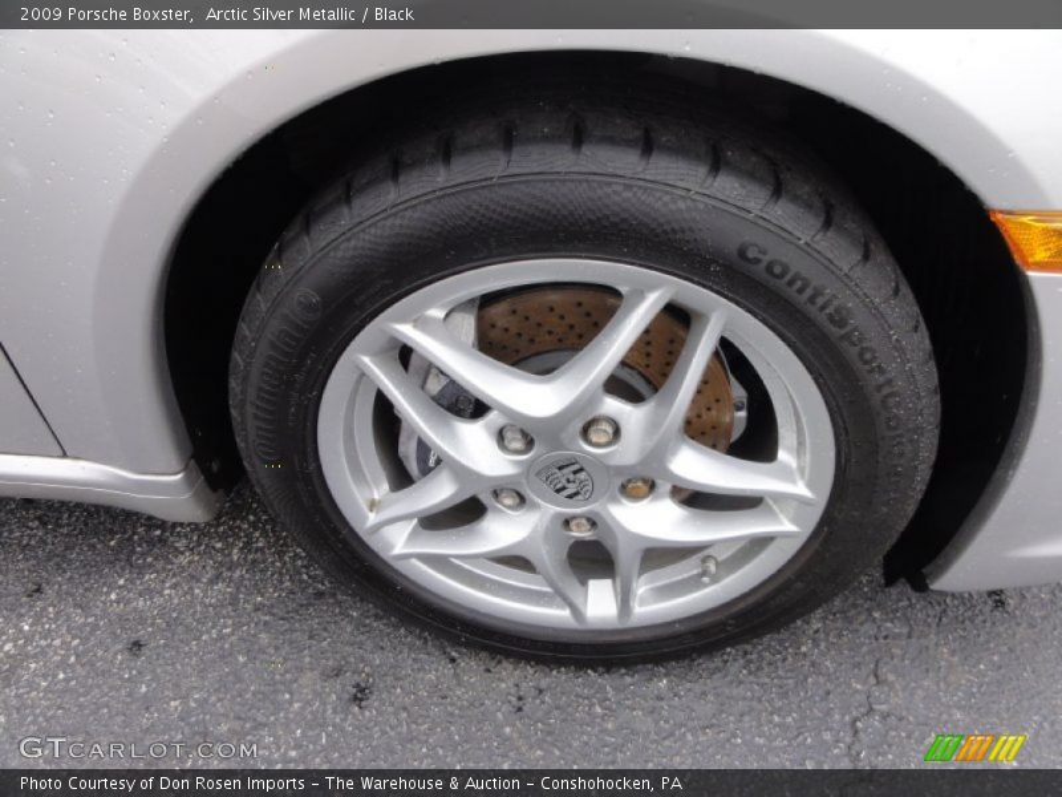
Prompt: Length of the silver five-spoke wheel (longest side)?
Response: Approximately 0.47 m

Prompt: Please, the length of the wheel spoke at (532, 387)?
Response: Approximately 0.20 m

